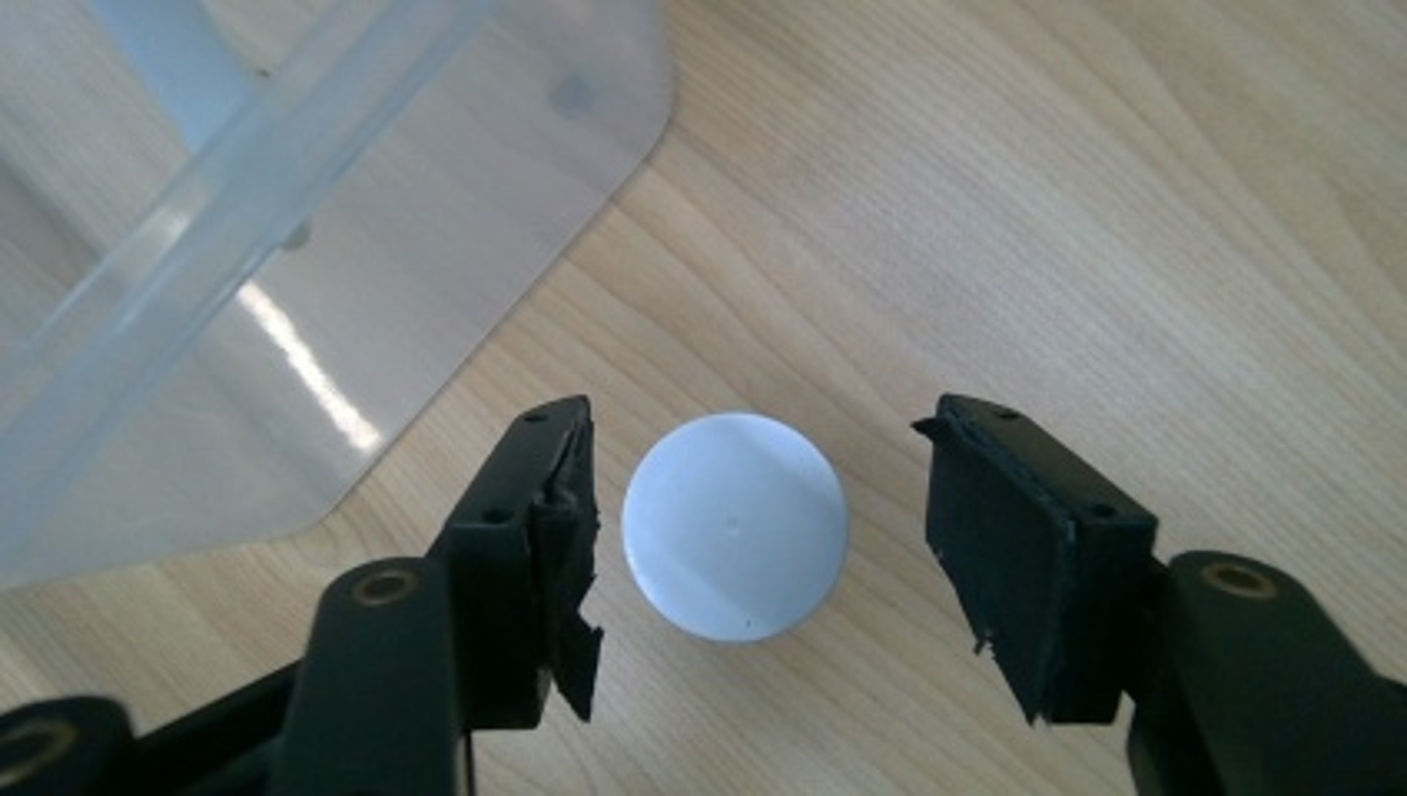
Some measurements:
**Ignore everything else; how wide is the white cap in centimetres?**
3.9 cm.

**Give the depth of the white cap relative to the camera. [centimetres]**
12.5 cm.

